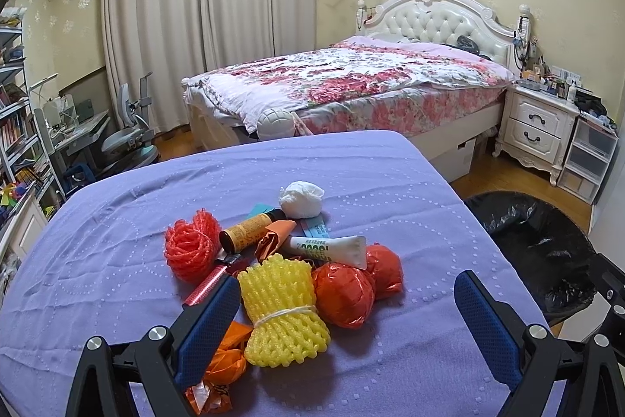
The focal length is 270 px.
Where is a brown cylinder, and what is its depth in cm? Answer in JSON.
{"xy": [248, 230], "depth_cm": 23.1}
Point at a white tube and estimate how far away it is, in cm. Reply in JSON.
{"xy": [327, 247], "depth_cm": 19.9}
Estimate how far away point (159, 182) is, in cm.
34.8
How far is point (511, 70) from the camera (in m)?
1.574
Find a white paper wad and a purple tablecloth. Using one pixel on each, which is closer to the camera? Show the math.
White paper wad: pixel (299, 197), depth ≈ 25.6 cm
Purple tablecloth: pixel (386, 181), depth ≈ 32.7 cm
Comparison: 25.6 < 32.7
Closer to the camera: white paper wad
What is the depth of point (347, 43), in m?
2.210
